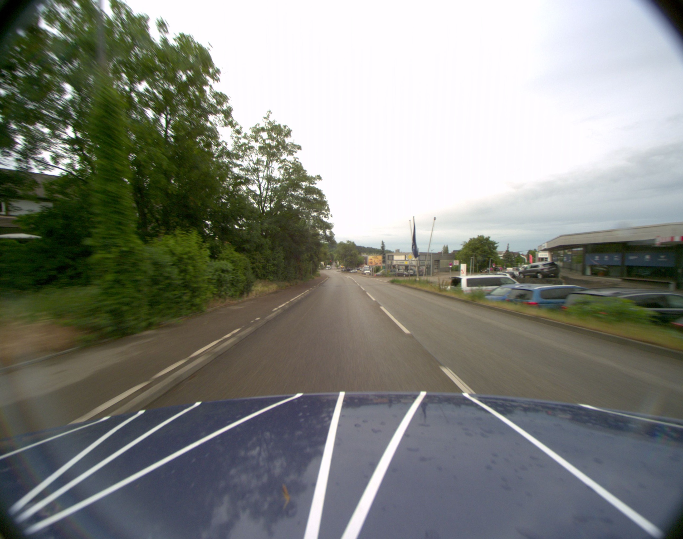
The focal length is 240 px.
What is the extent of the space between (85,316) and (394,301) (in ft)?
33.2

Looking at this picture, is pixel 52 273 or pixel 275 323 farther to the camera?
pixel 52 273

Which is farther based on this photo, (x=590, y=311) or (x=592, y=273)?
(x=592, y=273)

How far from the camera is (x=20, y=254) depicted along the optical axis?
12.2 meters

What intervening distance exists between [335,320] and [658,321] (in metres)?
7.32

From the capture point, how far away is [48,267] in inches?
447

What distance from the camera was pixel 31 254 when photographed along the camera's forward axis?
1223 centimetres

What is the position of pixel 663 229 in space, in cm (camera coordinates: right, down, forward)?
(2123, -284, 1591)

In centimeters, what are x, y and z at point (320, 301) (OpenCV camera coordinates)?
(-123, 158, 1314)

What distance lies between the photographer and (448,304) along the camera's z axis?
10.1m

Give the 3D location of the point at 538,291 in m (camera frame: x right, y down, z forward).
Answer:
(8.15, 0.79, 9.97)

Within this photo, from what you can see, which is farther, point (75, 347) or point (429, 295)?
point (429, 295)

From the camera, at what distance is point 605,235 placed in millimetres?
19693

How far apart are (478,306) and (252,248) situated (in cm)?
1421

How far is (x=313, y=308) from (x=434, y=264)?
63.6 m

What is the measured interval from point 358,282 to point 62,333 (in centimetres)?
2423

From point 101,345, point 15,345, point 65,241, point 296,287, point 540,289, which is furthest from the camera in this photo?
point 296,287

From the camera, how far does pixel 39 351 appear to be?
405 centimetres

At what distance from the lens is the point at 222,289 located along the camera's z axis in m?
10.3

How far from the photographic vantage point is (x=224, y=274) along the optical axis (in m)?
10.6

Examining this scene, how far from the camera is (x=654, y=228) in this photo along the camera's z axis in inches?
646

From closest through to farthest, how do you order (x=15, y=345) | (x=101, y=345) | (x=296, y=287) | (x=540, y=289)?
1. (x=15, y=345)
2. (x=101, y=345)
3. (x=540, y=289)
4. (x=296, y=287)

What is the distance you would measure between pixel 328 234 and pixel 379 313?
17141 millimetres
